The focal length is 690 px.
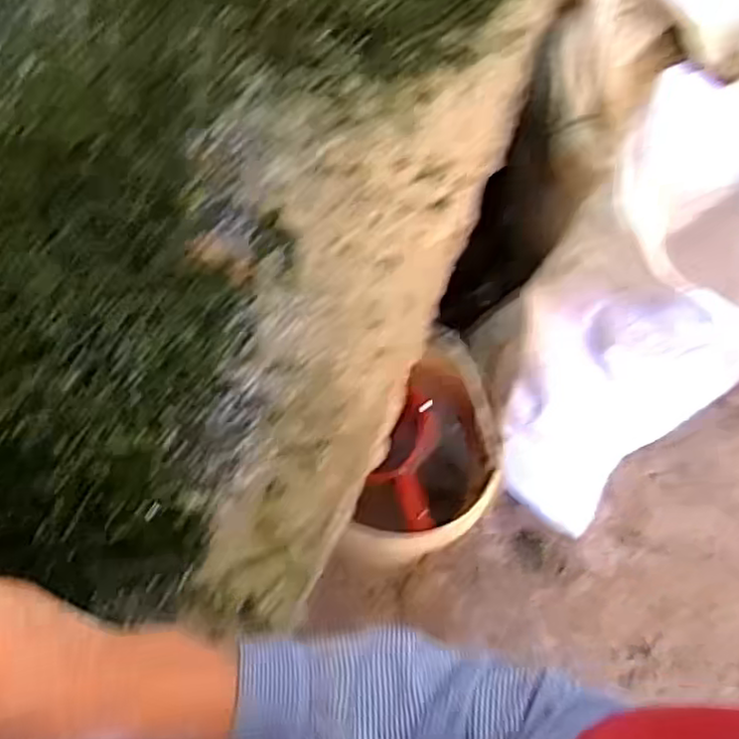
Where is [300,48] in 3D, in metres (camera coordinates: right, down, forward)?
(-0.074, -0.328, 0.726)

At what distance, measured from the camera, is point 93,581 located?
51.3cm

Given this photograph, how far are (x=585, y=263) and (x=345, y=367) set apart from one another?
384 mm

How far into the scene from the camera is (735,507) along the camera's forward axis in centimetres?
149.1

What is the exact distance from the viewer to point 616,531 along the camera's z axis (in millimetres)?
1418

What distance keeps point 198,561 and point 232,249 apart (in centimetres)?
29.0

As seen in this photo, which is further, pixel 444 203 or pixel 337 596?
pixel 337 596

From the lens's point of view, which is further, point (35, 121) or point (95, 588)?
point (35, 121)

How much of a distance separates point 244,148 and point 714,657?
1.267m

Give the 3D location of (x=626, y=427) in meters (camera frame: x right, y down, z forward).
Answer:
(0.401, 0.095, 1.149)

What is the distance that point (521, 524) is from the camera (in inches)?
52.05

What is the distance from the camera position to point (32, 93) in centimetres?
68.7

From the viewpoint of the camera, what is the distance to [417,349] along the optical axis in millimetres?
648

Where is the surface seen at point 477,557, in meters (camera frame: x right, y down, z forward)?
(0.196, 0.353, 1.304)

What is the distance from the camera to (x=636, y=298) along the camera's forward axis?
818mm

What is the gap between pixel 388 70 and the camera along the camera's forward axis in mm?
742

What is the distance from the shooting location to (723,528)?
4.877ft

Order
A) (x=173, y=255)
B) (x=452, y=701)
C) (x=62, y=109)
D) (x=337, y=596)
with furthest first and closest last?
(x=337, y=596)
(x=62, y=109)
(x=173, y=255)
(x=452, y=701)

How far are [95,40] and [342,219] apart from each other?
13.13 inches

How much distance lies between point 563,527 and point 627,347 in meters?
0.596

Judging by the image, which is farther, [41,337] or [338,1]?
[338,1]

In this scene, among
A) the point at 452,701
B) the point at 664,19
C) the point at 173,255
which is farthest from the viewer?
the point at 664,19

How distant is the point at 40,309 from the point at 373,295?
28.4 cm
